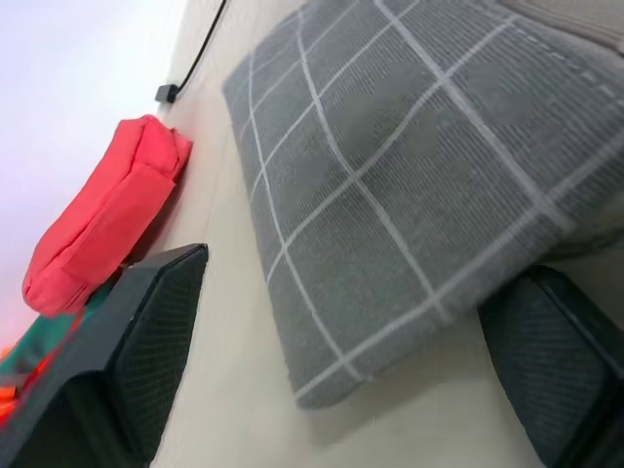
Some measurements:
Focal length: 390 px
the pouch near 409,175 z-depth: 0.09 meters
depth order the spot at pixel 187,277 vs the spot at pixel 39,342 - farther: the spot at pixel 39,342
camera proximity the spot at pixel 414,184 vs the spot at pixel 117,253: the spot at pixel 414,184
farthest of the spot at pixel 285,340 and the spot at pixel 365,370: the spot at pixel 285,340
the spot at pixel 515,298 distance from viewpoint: 0.08 meters
